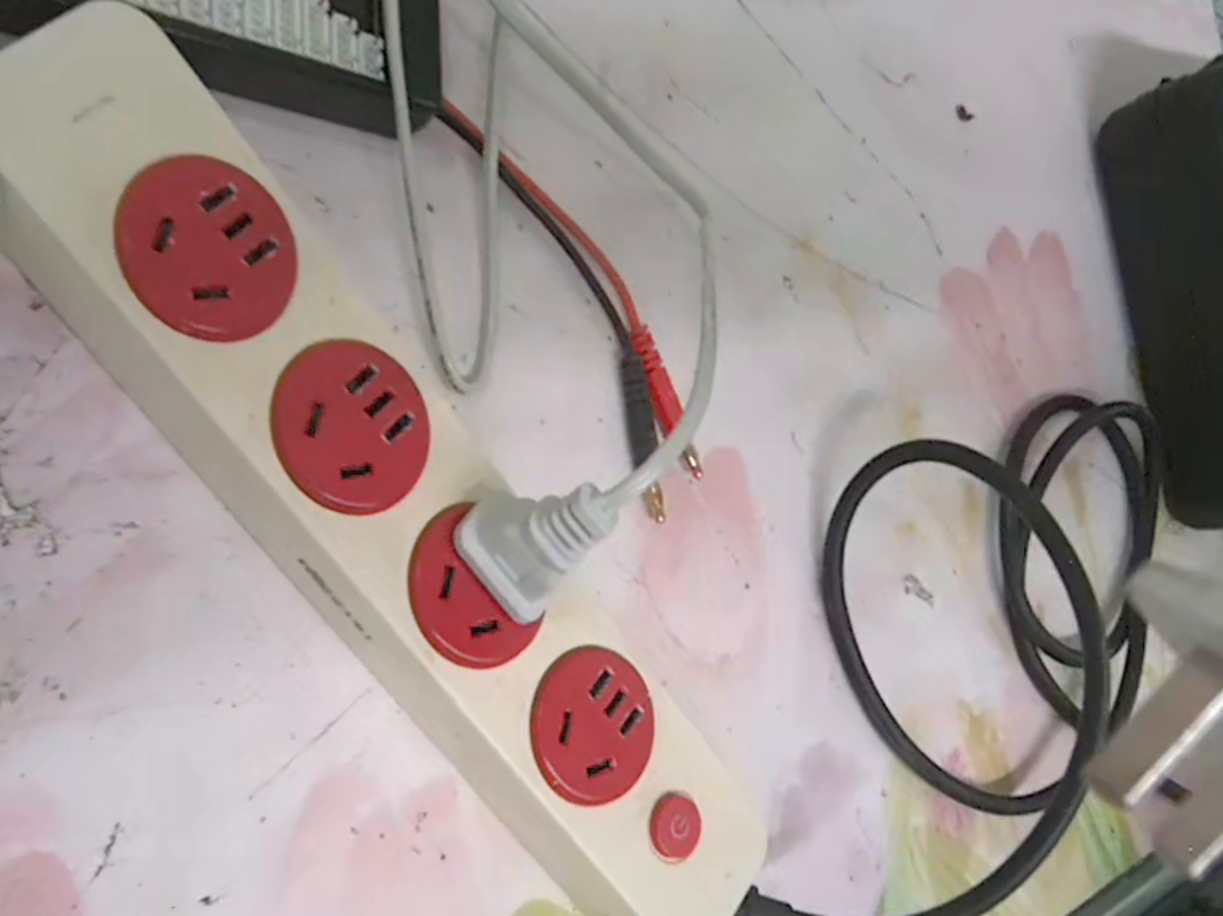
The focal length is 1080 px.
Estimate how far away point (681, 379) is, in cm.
34.1
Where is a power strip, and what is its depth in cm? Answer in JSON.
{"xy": [151, 235], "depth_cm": 21.9}
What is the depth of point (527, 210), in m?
0.314
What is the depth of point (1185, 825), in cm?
9.7
